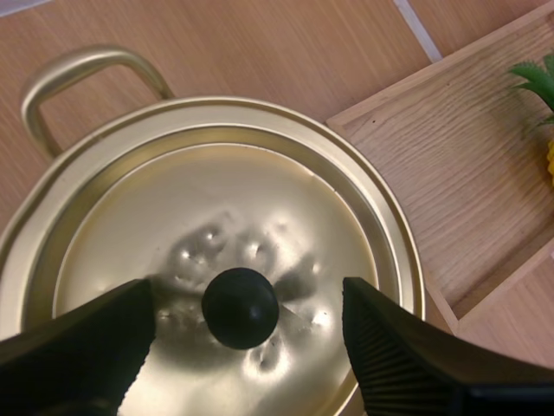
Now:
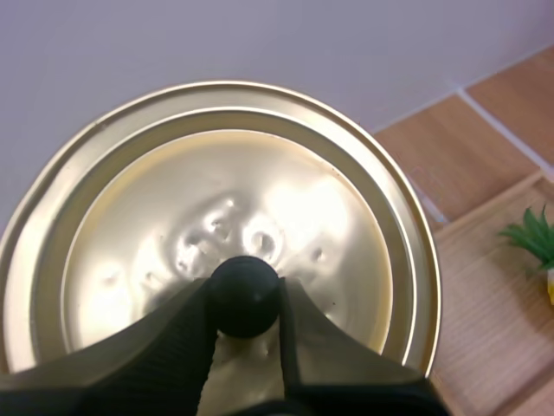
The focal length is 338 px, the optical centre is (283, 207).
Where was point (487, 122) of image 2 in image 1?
out of view
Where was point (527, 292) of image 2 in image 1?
[520, 153]
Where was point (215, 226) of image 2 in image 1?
moved
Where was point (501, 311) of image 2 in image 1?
[490, 175]
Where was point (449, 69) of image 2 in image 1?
out of view
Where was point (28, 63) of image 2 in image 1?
out of view
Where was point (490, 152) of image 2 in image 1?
out of view
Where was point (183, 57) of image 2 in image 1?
out of view
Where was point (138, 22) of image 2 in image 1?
out of view
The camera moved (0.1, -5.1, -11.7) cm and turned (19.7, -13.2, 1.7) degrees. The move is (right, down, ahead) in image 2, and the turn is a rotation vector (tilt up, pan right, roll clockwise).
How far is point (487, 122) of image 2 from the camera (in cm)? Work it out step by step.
In image 1: out of view, so can't triangulate
Depth by eye ≈ 45.0 cm
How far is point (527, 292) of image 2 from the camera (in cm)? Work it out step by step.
In image 1: (520, 153)
Lens distortion: small
With the camera's turn undone = (520, 153) rotated by (-19.7, 13.2, -1.7) degrees = (661, 262)
Shift in x = 661 - 527 = 134 px
Pixels from centre = 661 - 283 = 378 px
Depth = (focal length · move right - pixels from centre · move ahead) / shift = (338 · 0.1 - 378 · (-11.7)) / 134 = (33.8 - (-4422.6)) / 134 = 4456.4 / 134 = 33.3 cm
